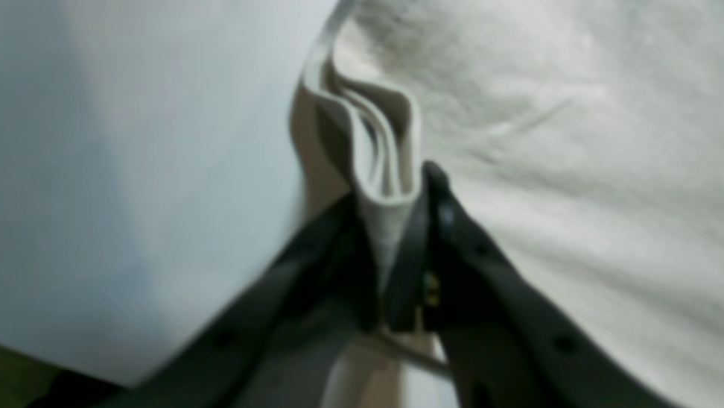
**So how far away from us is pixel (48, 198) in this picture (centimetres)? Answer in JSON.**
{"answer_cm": 11.8}

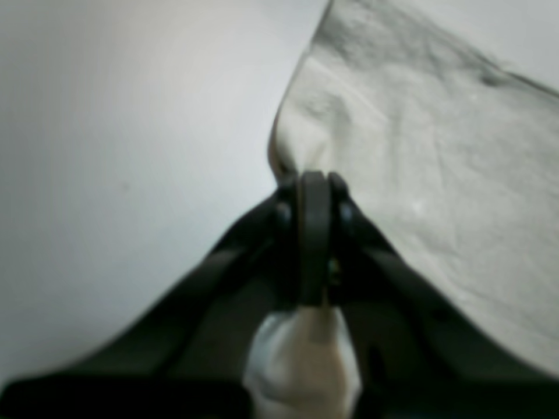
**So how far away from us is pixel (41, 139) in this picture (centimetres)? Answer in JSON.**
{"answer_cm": 12.4}

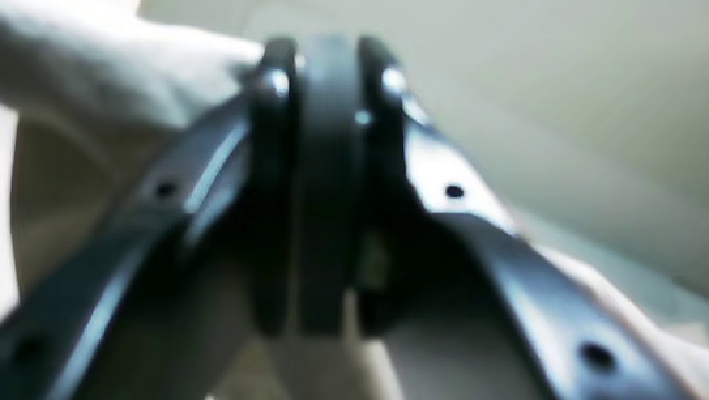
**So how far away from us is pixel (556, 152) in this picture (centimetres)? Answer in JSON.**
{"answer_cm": 68.1}

